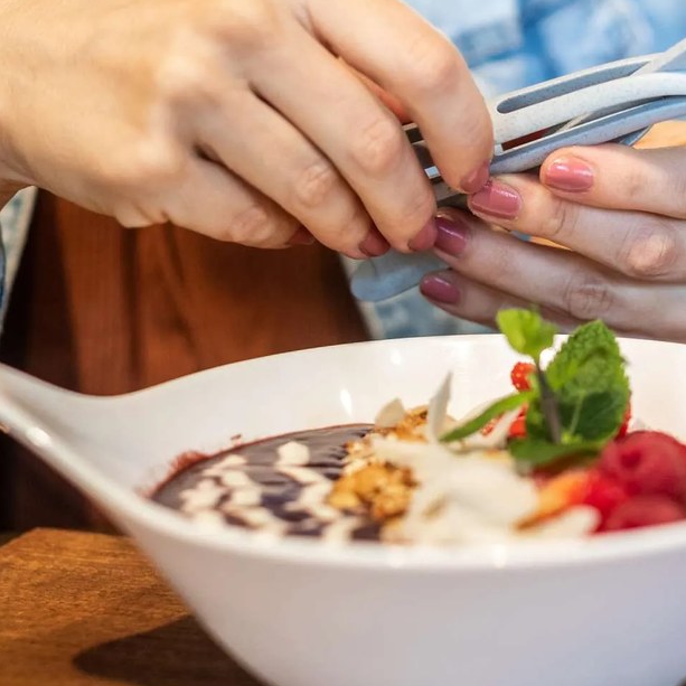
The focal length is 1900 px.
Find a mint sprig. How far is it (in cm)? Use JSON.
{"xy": [561, 391], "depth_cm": 43.4}
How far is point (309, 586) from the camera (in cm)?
35.9
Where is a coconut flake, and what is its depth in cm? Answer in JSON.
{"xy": [439, 411], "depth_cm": 44.0}
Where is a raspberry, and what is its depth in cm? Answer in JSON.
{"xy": [649, 466], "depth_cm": 40.2}
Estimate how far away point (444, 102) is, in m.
0.470
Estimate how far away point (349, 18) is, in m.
0.460
